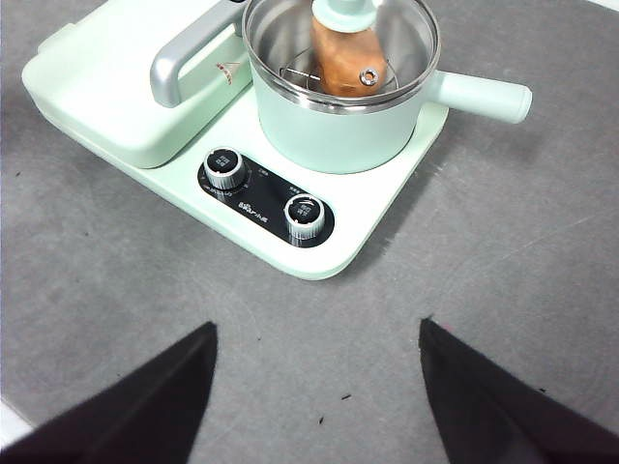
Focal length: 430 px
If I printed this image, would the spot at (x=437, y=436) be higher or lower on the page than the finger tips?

lower

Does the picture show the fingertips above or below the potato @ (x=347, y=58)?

below

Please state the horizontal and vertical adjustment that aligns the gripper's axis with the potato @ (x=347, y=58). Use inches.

right: 0.9 and up: 2.9

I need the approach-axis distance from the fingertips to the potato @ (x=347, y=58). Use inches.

10.7

